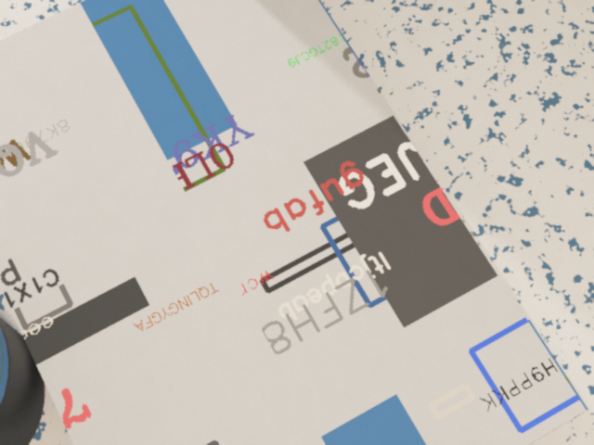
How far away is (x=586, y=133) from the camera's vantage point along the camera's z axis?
0.369 meters

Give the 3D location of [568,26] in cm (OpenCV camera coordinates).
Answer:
(10.4, -7.5, 38.5)

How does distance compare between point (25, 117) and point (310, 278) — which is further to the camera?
point (25, 117)

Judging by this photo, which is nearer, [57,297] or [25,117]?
[57,297]

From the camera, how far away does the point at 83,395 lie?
32.6 cm

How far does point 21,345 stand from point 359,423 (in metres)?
0.112

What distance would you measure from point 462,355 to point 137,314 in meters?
0.108

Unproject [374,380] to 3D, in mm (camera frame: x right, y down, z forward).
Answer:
(25, 51, 325)

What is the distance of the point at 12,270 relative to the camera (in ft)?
1.118

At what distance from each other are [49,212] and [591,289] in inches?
7.45

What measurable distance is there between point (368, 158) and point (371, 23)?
6.5 cm

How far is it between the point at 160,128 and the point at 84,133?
0.027 m

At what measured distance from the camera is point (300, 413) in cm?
32.2

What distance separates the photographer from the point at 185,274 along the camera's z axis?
33.9cm

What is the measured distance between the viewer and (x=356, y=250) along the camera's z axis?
340 mm

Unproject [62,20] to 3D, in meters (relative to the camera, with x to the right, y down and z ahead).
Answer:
(-0.087, -0.075, 0.373)

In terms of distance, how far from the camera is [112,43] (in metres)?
0.370

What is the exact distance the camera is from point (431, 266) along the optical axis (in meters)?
0.338

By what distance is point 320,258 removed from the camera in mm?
340
